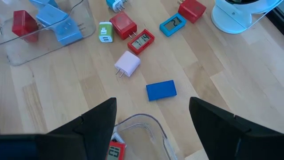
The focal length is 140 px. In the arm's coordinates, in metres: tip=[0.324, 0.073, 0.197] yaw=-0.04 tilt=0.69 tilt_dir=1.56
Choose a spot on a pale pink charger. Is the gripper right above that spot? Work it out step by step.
Pale pink charger: at (128, 63)
Where the gripper would land: (149, 119)
Error right in the picture ≈ -0.046 m
Error up in the picture ≈ 0.119 m
Picture right, in the arm's axes = (cos(yaw), sin(yaw)) = (cos(-0.04), sin(-0.04)) = (0.999, -0.040)
Picture up, in the arm's axes = (-sin(yaw), cos(yaw)) = (0.040, 0.999)
Move = error right × picture right + error up × picture up = -0.046 × (0.999, -0.040) + 0.119 × (0.040, 0.999) = (-0.041, 0.121) m
New position = tip + move = (0.324, 0.073) + (-0.041, 0.121) = (0.283, 0.194) m
Length of the move = √((-0.041)² + 0.121²) = 0.128 m
Lined up (within 0.02 m)? 0.128 ≥ 0.02, so no
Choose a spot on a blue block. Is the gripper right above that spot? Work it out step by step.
Blue block: at (161, 90)
Where the gripper would land: (149, 119)
Error right in the picture ≈ 0.028 m
Error up in the picture ≈ 0.060 m
Picture right, in the arm's axes = (cos(yaw), sin(yaw)) = (cos(-0.04), sin(-0.04)) = (0.999, -0.040)
Picture up, in the arm's axes = (-sin(yaw), cos(yaw)) = (0.040, 0.999)
Move = error right × picture right + error up × picture up = 0.028 × (0.999, -0.040) + 0.060 × (0.040, 0.999) = (0.030, 0.059) m
New position = tip + move = (0.324, 0.073) + (0.030, 0.059) = (0.354, 0.132) m
Length of the move = √(0.030² + 0.059²) = 0.066 m
Lined up (within 0.02 m)? 0.066 ≥ 0.02, so no
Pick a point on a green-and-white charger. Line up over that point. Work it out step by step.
Green-and-white charger: at (105, 32)
Where the gripper would land: (149, 119)
Error right in the picture ≈ -0.101 m
Error up in the picture ≈ 0.196 m
Picture right, in the arm's axes = (cos(yaw), sin(yaw)) = (cos(-0.04), sin(-0.04)) = (0.999, -0.040)
Picture up, in the arm's axes = (-sin(yaw), cos(yaw)) = (0.040, 0.999)
Move = error right × picture right + error up × picture up = -0.101 × (0.999, -0.040) + 0.196 × (0.040, 0.999) = (-0.093, 0.200) m
New position = tip + move = (0.324, 0.073) + (-0.093, 0.200) = (0.231, 0.273) m
Length of the move = √((-0.093)² + 0.200²) = 0.221 m
Lined up already (within 0.02 m)? 0.221 ≥ 0.02, so no
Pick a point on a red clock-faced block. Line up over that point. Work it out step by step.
Red clock-faced block: at (141, 41)
Where the gripper would land: (149, 119)
Error right in the picture ≈ -0.016 m
Error up in the picture ≈ 0.183 m
Picture right, in the arm's axes = (cos(yaw), sin(yaw)) = (cos(-0.04), sin(-0.04)) = (0.999, -0.040)
Picture up, in the arm's axes = (-sin(yaw), cos(yaw)) = (0.040, 0.999)
Move = error right × picture right + error up × picture up = -0.016 × (0.999, -0.040) + 0.183 × (0.040, 0.999) = (-0.009, 0.183) m
New position = tip + move = (0.324, 0.073) + (-0.009, 0.183) = (0.315, 0.256) m
Length of the move = √((-0.009)² + 0.183²) = 0.183 m
Lined up already (within 0.02 m)? 0.183 ≥ 0.02, so no
